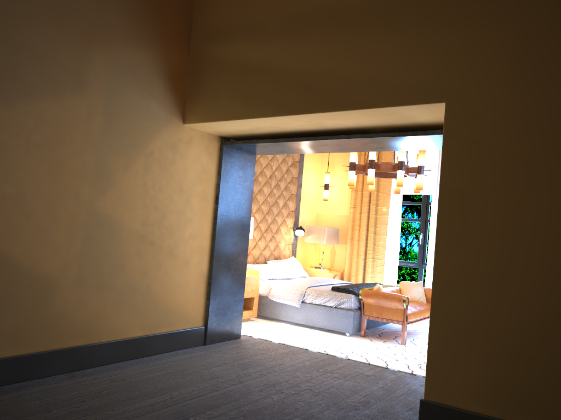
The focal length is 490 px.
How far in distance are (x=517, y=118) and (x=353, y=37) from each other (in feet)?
4.55

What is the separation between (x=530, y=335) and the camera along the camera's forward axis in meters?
2.91

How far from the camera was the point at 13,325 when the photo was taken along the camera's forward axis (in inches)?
135

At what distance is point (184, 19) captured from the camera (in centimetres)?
463

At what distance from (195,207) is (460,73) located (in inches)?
109

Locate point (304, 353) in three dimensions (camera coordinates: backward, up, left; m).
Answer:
(-5.07, -1.39, -0.25)

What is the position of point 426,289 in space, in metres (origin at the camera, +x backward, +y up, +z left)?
(-7.18, -1.03, -2.16)

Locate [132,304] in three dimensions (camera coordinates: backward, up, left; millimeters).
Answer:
(-4290, -745, 1309)

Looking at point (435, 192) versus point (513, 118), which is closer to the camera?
point (513, 118)

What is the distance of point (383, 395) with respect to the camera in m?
3.88

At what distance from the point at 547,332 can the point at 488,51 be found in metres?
1.81

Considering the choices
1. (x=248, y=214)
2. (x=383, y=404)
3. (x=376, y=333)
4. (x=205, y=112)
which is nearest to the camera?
(x=383, y=404)

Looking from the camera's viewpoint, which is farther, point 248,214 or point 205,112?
point 248,214

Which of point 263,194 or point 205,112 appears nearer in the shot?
point 205,112

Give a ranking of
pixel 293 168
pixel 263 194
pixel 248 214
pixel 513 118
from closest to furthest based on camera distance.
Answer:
pixel 513 118
pixel 248 214
pixel 263 194
pixel 293 168

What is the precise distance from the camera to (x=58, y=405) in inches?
123

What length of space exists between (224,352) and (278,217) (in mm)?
3557

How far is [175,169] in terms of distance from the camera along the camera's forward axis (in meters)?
4.63

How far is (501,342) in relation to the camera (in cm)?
300

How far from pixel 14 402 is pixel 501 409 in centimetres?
305

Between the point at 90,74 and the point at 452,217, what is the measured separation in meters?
2.94

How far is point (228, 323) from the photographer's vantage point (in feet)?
17.5

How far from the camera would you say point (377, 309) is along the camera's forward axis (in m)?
6.09
